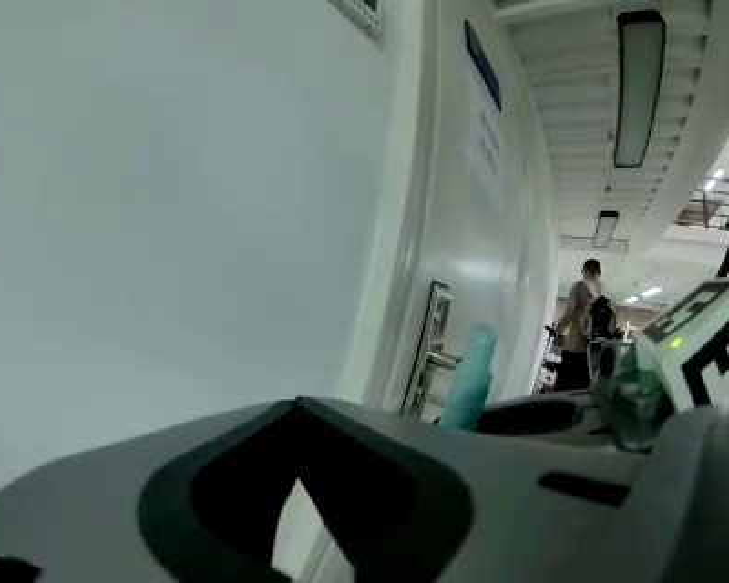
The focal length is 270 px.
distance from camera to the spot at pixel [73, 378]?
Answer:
0.122 meters from the camera.
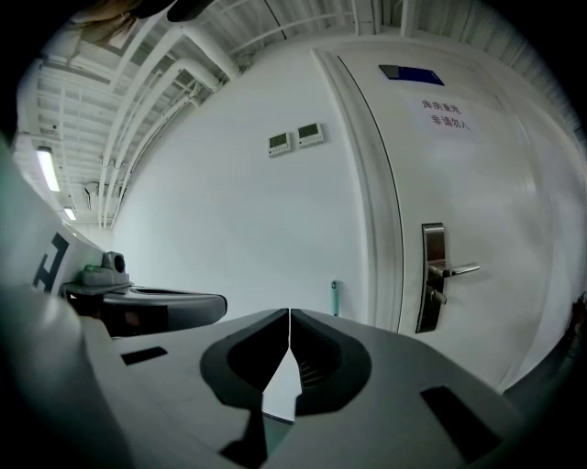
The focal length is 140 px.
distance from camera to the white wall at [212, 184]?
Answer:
0.583 meters from the camera.
